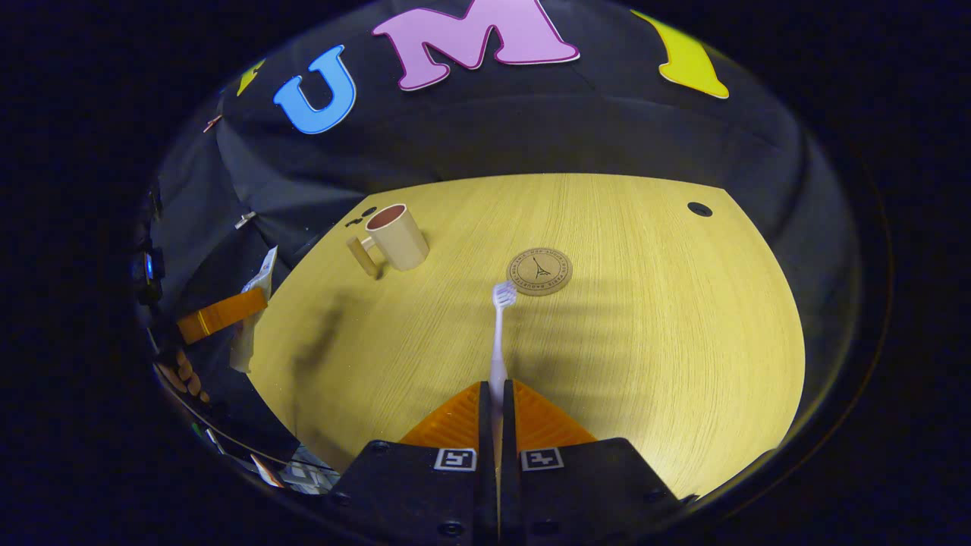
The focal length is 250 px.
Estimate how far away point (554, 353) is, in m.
0.253
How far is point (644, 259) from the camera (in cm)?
30.8
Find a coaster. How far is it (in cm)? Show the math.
Pixel: (539, 271)
Endpoints: (508, 272), (571, 272)
Apparent size = 571 - 508 = 63 px
Physical size: about 9.0 cm
Distance from the camera = focal length * physical size / apparent size = 250 * 9.0 / 63 = 35.7 cm
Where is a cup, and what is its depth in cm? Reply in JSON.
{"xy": [396, 237], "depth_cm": 36.1}
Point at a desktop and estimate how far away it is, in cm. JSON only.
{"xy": [645, 341], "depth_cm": 22.9}
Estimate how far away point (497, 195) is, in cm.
52.4
